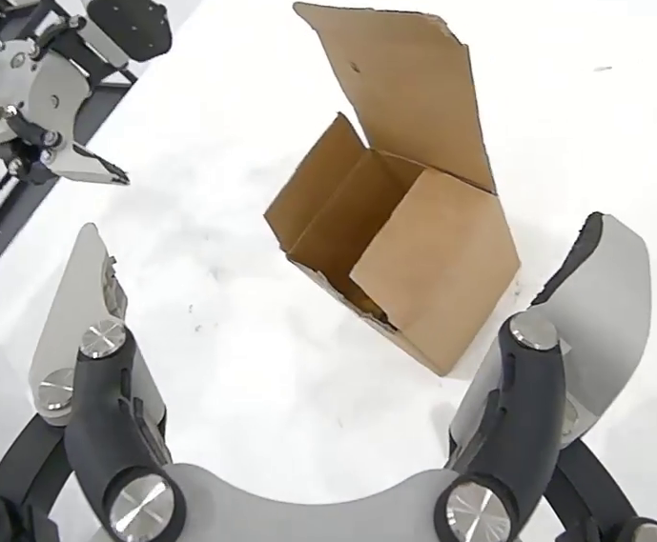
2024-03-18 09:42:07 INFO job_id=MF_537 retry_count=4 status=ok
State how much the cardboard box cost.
Can't tell from the photo
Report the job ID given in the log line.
The job ID is MF_537.
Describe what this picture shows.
An open cardboard box sits on a white surface in front of a two-fingered robot gripper, with part of another gripper at the upper left.
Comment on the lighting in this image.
Bright, with a washed-out white surface
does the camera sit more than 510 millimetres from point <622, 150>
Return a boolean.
False
